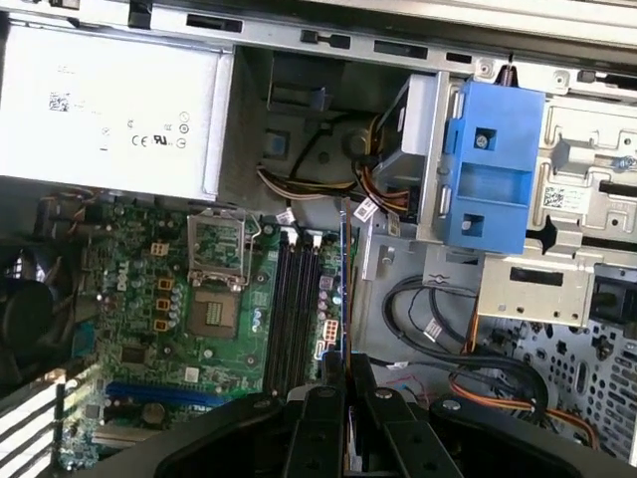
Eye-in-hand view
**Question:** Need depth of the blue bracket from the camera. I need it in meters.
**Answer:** roughly 0.194 m

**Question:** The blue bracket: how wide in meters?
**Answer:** roughly 0.044 m

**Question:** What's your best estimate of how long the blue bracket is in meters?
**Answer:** roughly 0.081 m

